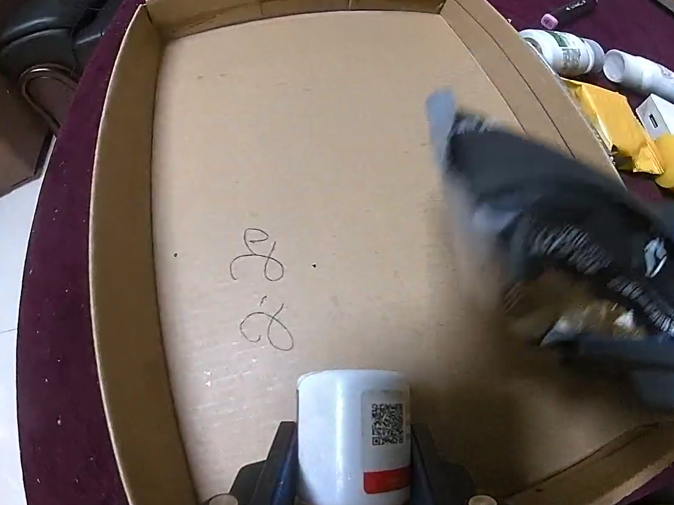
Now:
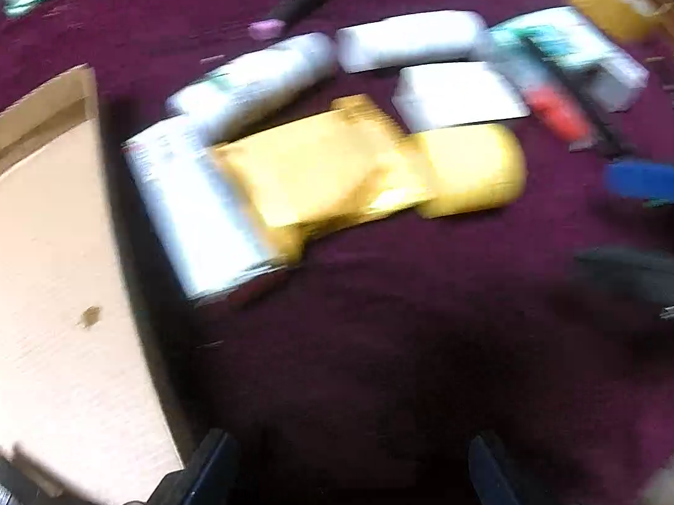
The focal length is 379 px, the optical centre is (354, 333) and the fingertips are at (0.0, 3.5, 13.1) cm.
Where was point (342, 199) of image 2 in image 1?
[633, 150]
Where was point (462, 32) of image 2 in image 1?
out of view
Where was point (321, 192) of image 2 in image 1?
[625, 139]
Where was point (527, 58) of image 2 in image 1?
out of view
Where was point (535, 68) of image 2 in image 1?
out of view
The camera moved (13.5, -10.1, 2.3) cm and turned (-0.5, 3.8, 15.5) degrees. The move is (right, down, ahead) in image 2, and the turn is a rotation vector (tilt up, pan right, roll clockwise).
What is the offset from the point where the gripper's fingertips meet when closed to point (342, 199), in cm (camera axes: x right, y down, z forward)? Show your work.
In image 1: (633, 150)
Lens distortion: too large to triangulate
Depth by eye ≈ 15.9 cm
Right of the camera ≈ -0.5 cm
Down from the camera ≈ -5.9 cm
From the fingertips = (right, down, depth) - fingertips = (-0.5, -5.9, 15.9) - (0.0, 3.5, 13.1) = (-0.5, -9.4, 2.8) cm
Is that point where the fingertips would close? no
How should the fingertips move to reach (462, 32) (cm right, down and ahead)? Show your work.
In image 1: out of view, so can't triangulate
Depth by eye ≈ 17.8 cm
Right of the camera ≈ 6.9 cm
Down from the camera ≈ -19.3 cm
From the fingertips = (right, down, depth) - fingertips = (6.9, -19.3, 17.8) - (0.0, 3.5, 13.1) = (6.9, -22.8, 4.7) cm
Is that point where the fingertips would close? no
